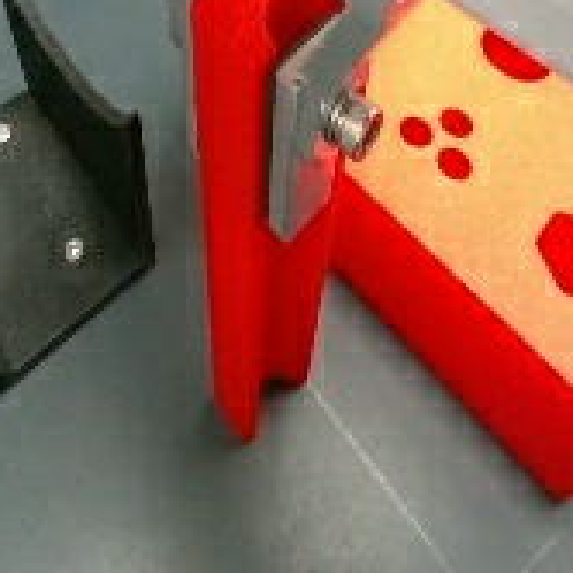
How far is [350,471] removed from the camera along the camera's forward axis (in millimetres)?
230

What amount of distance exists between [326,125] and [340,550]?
13.9cm

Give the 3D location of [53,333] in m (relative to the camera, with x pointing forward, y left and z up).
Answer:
(0.233, 0.105, -0.016)

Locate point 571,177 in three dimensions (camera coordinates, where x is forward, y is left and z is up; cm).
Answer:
(24.4, -12.2, 3.5)

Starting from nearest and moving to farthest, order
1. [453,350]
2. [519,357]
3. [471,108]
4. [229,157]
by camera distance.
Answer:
[229,157], [519,357], [453,350], [471,108]

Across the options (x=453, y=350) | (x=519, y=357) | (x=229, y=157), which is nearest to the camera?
(x=229, y=157)

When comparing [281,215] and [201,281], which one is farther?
[201,281]

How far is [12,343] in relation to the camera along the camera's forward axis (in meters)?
0.23

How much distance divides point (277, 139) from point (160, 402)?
0.426ft

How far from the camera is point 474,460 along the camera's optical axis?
238 millimetres

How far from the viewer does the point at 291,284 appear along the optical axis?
206 mm

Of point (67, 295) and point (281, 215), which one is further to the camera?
point (67, 295)

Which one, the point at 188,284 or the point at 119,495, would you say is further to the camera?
the point at 188,284

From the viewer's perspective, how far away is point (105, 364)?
237 mm

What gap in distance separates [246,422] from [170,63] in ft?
0.60

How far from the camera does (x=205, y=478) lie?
0.726 feet

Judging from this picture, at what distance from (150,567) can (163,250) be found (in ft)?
0.37

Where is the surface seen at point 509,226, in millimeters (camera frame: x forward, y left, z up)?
(229, -90, 19)

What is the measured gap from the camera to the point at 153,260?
259mm

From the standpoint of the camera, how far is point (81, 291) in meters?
0.24

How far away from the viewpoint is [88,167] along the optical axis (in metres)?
0.26

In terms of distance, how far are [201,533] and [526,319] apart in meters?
0.14

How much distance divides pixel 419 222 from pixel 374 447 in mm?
73
